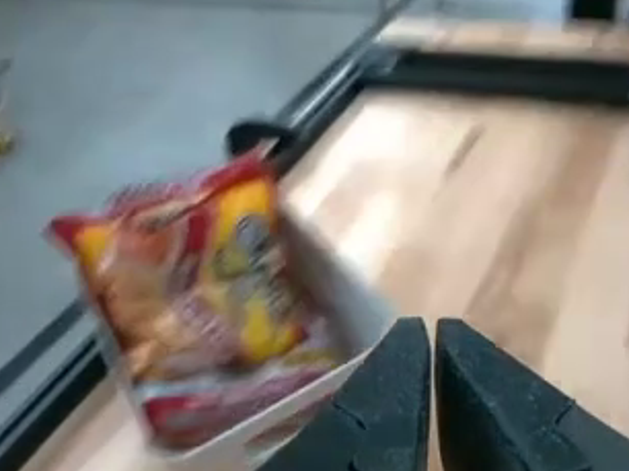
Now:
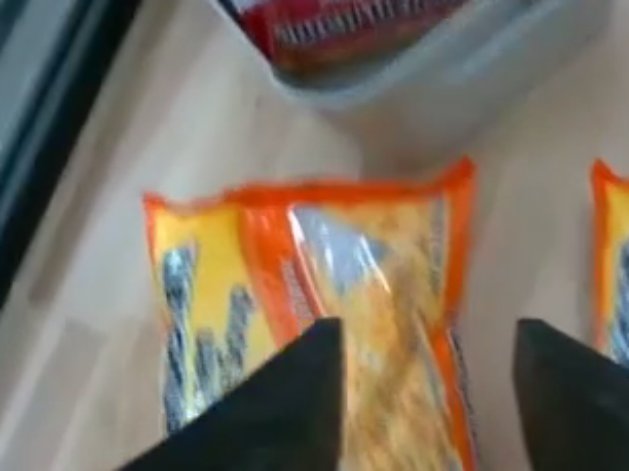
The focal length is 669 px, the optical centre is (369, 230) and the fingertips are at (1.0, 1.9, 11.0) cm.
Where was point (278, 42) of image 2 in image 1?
[162, 421]
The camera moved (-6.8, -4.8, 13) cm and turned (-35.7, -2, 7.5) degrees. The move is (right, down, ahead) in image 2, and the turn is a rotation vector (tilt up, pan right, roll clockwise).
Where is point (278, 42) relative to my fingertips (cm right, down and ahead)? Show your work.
Match in image 1: (162, 421)
Lens distortion: small
Without the rotation = (162, 421) rotated by (35.7, 2, -7.5) degrees = (185, 16)
Disparity in x = 185 - 278 = -93 px
Pixels from centre = 185 - 369 = -184 px
Depth = (focal length × move right - pixels from centre × move ahead) / disparity = (669 × (-6.8) - (-184) × 13) / (-93) = (-4549.2 - (-2392)) / (-93) = -2157.2 / (-93) = 23.2 cm
Right of the camera = (x - centre x) × depth / focal length = (278 - 369) × 23.2 / 669 = -3.2 cm
Down from the camera = (y - centre y) × depth / focal length = (42 - 230) × 23.2 / 669 = -6.5 cm
From the fingertips = (right, down, depth) - fingertips = (-3.2, -6.5, 23.2) - (1.0, 1.9, 11.0) = (-4.2, -8.4, 12.2) cm
Between the fingers? no
